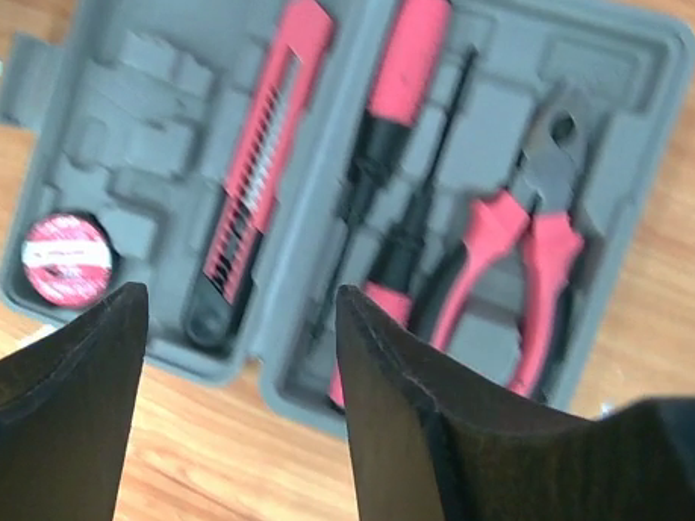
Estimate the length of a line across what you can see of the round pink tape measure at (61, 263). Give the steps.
Real span: about 4.1 cm
Endpoints: (29, 280), (106, 241)
Apparent span = sqrt((106 - 29)^2 + (280 - 241)^2) = 86 px
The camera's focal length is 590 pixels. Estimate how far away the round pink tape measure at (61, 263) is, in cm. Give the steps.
Distance from the camera = focal length * real span / apparent span = 590 * 4.1 / 86 = 28.1 cm
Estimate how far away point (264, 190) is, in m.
0.256
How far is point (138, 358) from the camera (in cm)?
14.0
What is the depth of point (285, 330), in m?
0.251
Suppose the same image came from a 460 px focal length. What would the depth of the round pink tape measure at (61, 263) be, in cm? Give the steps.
Distance from the camera = focal length * real span / apparent span = 460 * 4.1 / 86 = 21.9 cm
